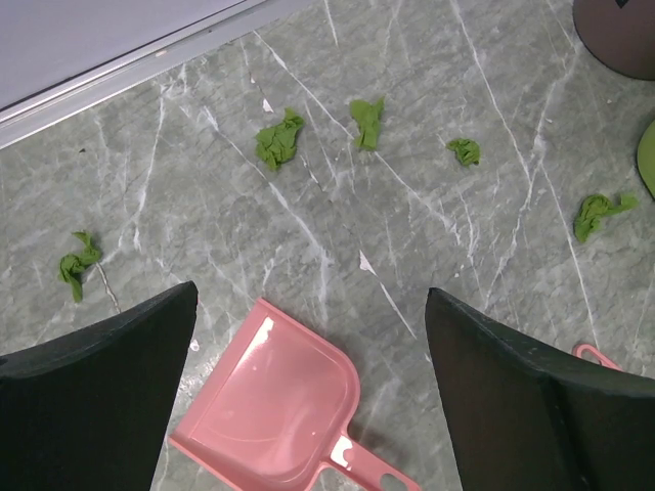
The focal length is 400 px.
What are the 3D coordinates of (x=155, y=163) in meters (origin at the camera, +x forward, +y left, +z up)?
(0.403, 0.173, 0.086)

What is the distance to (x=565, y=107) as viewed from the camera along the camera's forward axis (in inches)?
17.26

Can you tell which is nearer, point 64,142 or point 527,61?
point 64,142

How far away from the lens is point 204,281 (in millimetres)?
380

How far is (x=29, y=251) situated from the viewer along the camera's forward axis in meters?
0.38

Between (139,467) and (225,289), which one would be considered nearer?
(139,467)

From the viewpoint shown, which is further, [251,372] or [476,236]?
[476,236]

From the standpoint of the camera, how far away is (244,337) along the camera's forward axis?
0.37m

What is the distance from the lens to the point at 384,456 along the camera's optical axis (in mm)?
355

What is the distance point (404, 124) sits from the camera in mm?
425

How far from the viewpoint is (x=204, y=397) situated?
35.7 centimetres

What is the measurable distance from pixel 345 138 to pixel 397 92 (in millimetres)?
80

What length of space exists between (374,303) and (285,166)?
16.4 centimetres

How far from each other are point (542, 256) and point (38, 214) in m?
0.50

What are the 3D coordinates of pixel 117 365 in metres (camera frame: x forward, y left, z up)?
(0.092, 0.049, -0.027)

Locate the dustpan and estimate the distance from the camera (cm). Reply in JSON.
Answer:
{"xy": [271, 404], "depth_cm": 35.9}

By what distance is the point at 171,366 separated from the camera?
0.12m

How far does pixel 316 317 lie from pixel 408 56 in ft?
0.99
